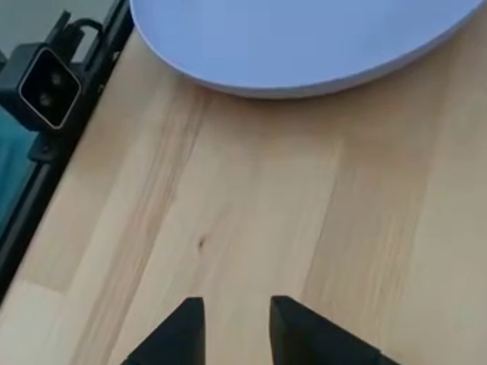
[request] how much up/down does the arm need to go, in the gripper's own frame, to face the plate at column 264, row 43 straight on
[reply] 7.5 cm up
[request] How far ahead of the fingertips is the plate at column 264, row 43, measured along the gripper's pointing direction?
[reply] 25.0 cm
